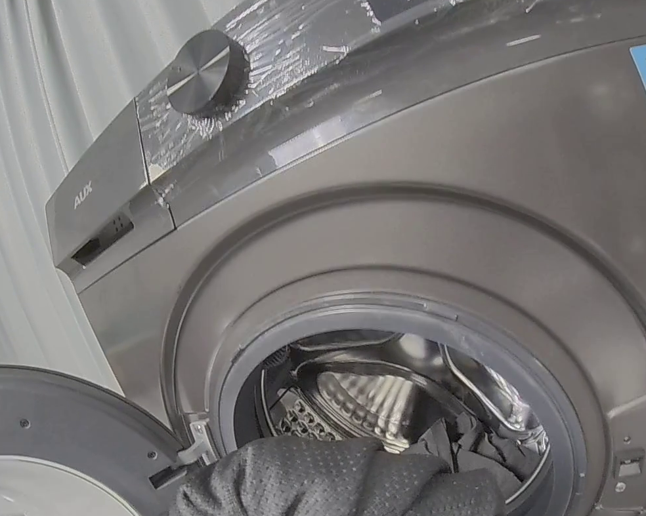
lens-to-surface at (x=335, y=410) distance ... 61.5 centimetres.
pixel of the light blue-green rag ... Not in this picture.
